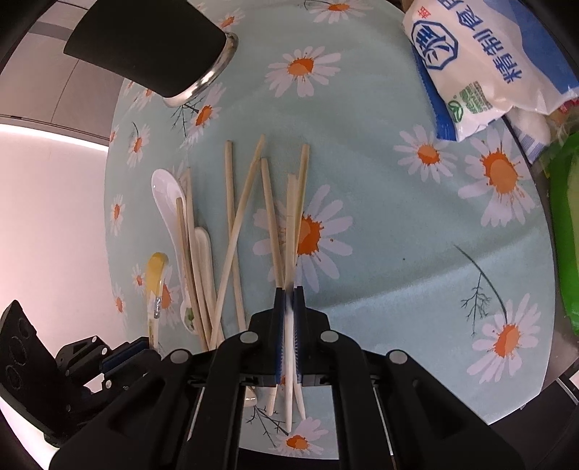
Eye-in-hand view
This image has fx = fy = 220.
the daisy tablecloth seen at column 380, row 217 distance to camera = 11.6 cm.
nearest to cam (the spot at pixel column 435, row 244|the spot at pixel column 143, row 93) = The spot at pixel column 435, row 244.
measured depth of the spot at pixel column 278, row 340 = 8.1 cm.
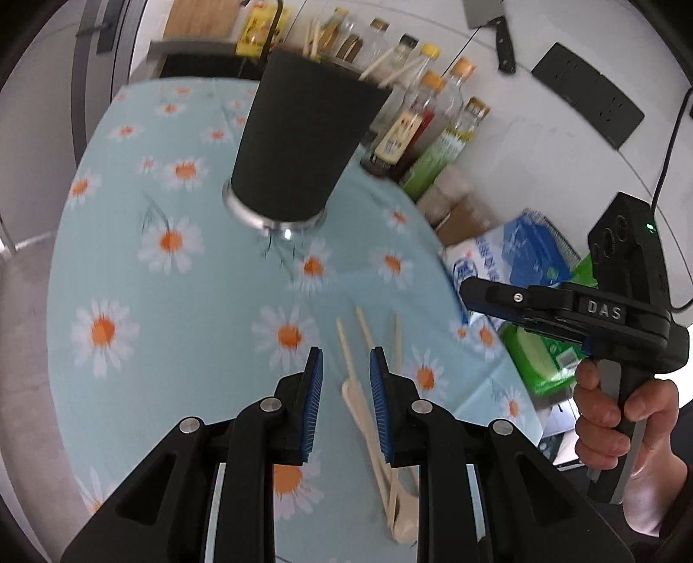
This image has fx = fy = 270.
the pale wooden spoon seen at column 368, row 427 distance to camera = 18.6 cm.
measured depth of the black cup seen at column 303, row 147 = 18.6 cm.
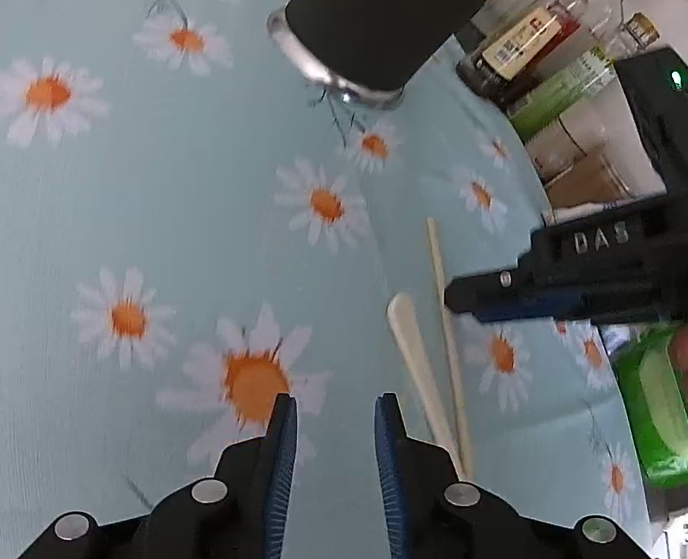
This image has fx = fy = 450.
the spot at pixel column 423, row 277 distance to camera = 24.3 cm.
measured depth of the spot at pixel column 314, row 331 = 18.6 cm.
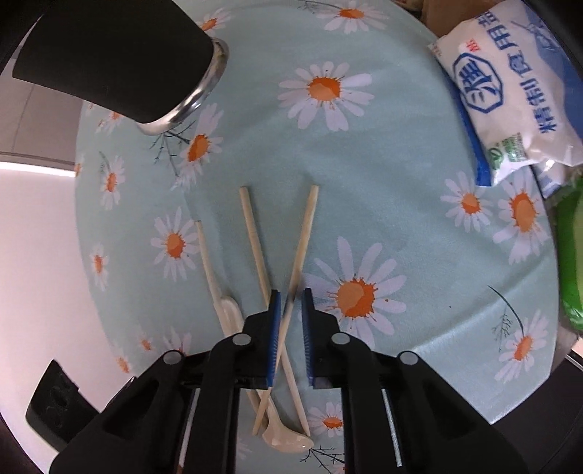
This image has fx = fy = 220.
the spot at pixel column 426, row 335 distance to camera = 10.9 cm.
measured depth of the daisy cloth seen at column 383, row 153 = 11.4 cm.
